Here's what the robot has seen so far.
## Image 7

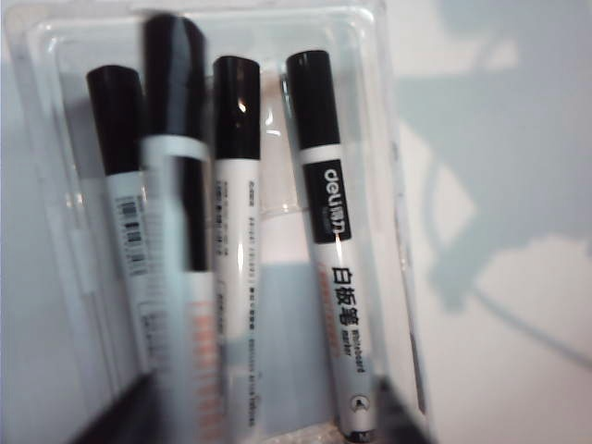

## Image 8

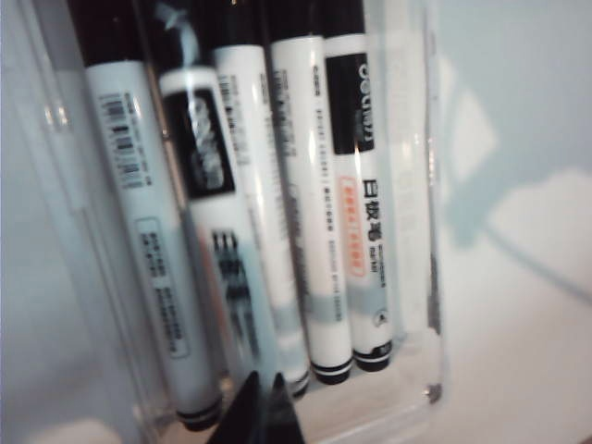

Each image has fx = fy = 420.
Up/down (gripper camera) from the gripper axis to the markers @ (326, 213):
up
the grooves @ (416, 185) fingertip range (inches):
3.8
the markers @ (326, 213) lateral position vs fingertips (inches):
right: 0.6
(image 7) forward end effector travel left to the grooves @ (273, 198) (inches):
2.8
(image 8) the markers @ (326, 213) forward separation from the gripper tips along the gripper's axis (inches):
2.0
